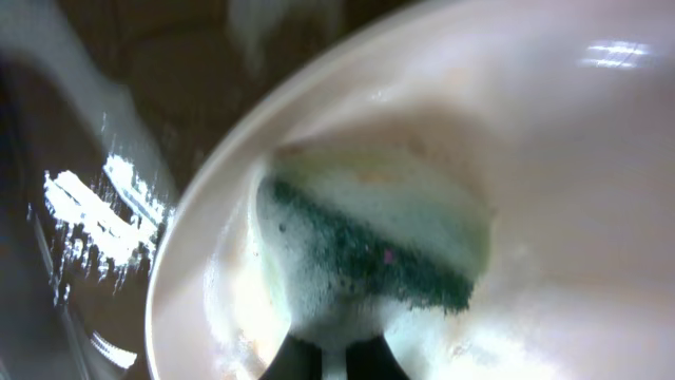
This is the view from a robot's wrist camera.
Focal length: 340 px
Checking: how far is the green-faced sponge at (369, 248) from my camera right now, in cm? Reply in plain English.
Seen from the camera, the green-faced sponge at (369, 248) lies at a depth of 7.8 cm.
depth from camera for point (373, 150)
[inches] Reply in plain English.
From where the picture was taken, point (373, 150) is about 3.0 in away.
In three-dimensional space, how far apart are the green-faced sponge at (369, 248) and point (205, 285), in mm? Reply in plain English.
Point (205, 285) lies at a distance from the green-faced sponge at (369, 248) of about 49 mm.
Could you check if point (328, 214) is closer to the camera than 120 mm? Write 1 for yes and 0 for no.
1
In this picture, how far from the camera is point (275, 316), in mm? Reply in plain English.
Seen from the camera, point (275, 316) lies at a depth of 95 mm.
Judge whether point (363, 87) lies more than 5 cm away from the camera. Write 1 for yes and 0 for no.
1
